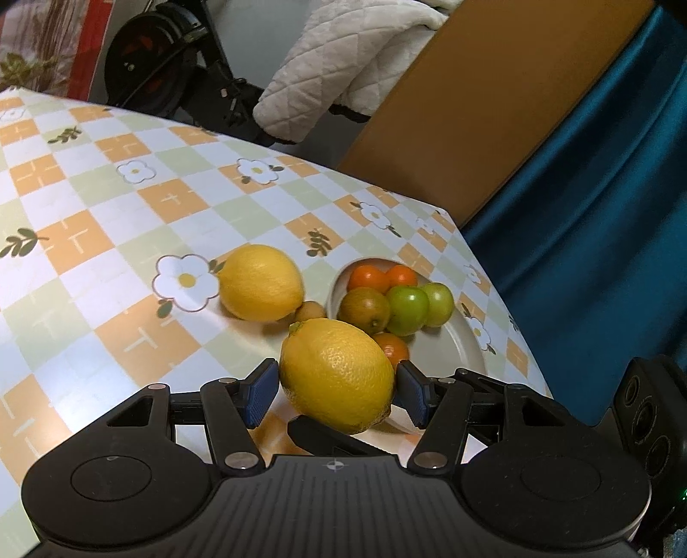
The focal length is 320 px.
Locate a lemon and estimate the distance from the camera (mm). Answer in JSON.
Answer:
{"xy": [337, 376], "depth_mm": 138}

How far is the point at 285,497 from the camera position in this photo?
0.163 feet

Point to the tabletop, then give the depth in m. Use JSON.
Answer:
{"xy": [107, 241], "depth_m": 0.207}

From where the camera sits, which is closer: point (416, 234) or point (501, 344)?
point (501, 344)

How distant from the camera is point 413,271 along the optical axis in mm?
339

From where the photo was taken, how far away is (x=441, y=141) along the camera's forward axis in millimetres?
584

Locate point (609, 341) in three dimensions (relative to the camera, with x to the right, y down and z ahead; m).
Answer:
(0.486, 0.090, 0.413)

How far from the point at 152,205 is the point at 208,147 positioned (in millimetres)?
146

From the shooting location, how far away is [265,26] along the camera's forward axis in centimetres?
91.2

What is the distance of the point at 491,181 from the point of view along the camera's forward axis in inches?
24.15

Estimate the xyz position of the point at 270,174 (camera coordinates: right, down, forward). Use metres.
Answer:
(-0.084, -0.148, 0.386)

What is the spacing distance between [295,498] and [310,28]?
2.916 ft

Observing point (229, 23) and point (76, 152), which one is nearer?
point (76, 152)

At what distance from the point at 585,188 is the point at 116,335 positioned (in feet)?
2.478

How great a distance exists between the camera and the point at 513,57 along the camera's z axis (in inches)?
16.71

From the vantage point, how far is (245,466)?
59mm

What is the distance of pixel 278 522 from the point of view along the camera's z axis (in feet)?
0.142

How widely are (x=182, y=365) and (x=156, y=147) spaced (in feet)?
0.877

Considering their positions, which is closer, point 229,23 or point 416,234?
point 416,234
